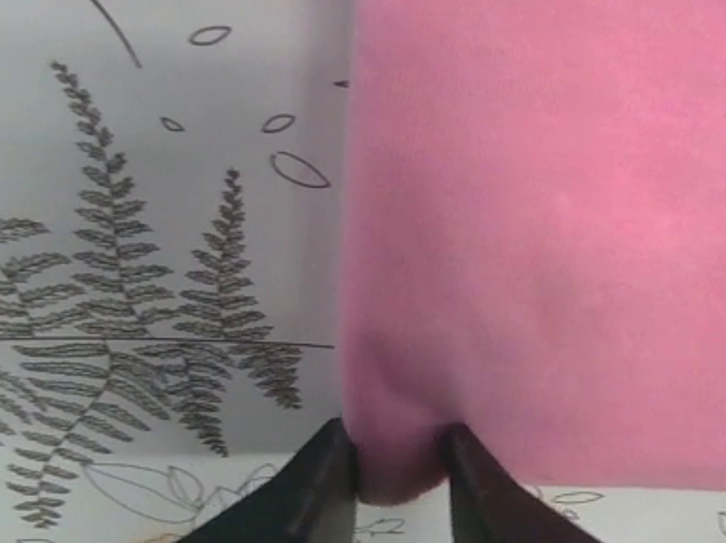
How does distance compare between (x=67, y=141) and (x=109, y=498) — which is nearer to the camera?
(x=67, y=141)

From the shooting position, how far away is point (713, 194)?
11.2 cm

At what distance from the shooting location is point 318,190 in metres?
0.122

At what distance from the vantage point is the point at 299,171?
0.121 m

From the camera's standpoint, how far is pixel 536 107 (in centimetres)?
10.6

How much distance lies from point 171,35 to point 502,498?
79mm

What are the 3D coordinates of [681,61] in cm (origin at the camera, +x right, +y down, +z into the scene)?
(4.3, -2.8, 10.1)

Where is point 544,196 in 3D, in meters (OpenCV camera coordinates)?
(0.027, -0.011, 0.113)

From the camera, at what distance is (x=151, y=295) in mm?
131

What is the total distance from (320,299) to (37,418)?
2.40 inches

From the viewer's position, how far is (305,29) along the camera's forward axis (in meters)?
0.110

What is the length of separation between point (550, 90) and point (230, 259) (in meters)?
0.058

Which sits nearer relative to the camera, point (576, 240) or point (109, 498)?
point (576, 240)

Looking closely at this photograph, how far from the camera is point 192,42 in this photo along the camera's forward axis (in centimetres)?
11.1

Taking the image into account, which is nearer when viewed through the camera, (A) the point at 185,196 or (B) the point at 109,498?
(A) the point at 185,196

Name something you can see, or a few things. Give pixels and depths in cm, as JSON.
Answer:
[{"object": "pink cloth", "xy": [666, 171], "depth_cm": 11.0}]

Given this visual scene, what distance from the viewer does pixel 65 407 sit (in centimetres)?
14.3

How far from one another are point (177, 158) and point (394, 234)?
0.036 m
